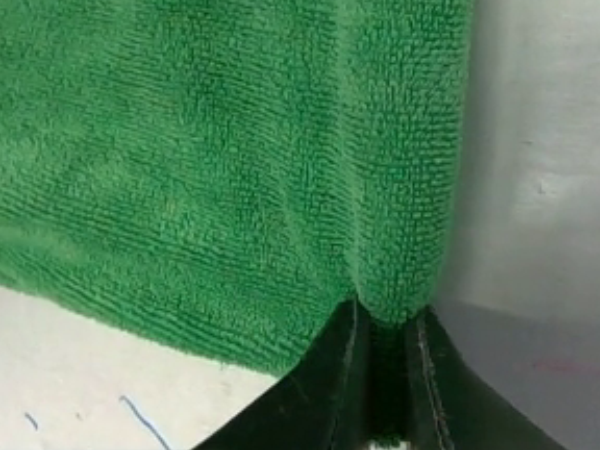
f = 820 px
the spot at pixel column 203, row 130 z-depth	171 mm
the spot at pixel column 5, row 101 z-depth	203 mm
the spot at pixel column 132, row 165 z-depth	183 mm
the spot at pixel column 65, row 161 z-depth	193 mm
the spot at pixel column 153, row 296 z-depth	185 mm
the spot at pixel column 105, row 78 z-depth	184 mm
